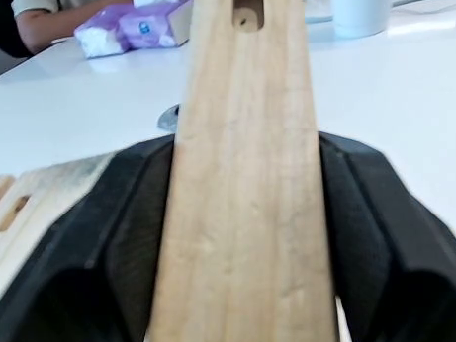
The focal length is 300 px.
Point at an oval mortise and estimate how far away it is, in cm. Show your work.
Pixel: (248, 29)
Edge pixels: (233, 0), (262, 0)
Size in the image = 262 - 233 = 29 px
True size ~ 1.0 cm
Distance from the camera = focal length * true size / size in the image = 300 * 1.0 / 29 = 10.3 cm
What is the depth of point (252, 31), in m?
0.105
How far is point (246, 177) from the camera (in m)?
0.080
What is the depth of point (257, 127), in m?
0.087
